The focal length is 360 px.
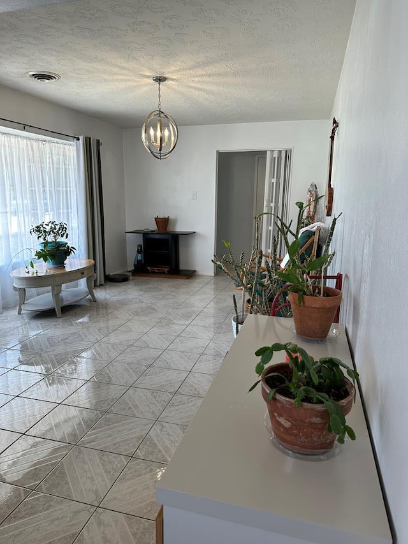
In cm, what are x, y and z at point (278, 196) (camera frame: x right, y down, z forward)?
(114, -116, 551)

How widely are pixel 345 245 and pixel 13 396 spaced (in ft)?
7.24

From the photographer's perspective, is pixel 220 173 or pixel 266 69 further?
pixel 220 173

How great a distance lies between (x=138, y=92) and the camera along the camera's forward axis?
3783 mm

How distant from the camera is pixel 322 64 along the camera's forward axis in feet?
9.66

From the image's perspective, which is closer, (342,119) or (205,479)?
(205,479)

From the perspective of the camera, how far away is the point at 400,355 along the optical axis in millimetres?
624

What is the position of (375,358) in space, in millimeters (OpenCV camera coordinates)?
(402, 204, 840)

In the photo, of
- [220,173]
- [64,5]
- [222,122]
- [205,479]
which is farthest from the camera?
[220,173]

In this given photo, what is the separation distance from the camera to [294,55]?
108 inches

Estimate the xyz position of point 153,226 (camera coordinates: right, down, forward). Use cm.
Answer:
(-86, -78, 615)

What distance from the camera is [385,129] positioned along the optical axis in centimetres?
91

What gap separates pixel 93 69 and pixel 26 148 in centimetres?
151

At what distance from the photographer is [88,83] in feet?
11.5

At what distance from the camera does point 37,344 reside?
10.3ft

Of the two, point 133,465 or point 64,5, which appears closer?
point 133,465

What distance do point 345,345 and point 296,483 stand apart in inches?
27.8

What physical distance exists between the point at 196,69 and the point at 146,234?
310 centimetres

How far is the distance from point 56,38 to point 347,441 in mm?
2949

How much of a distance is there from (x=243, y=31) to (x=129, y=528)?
281cm

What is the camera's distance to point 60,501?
151 cm

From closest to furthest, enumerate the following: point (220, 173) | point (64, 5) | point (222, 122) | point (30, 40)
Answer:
point (64, 5) → point (30, 40) → point (222, 122) → point (220, 173)

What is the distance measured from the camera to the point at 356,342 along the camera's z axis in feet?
3.84
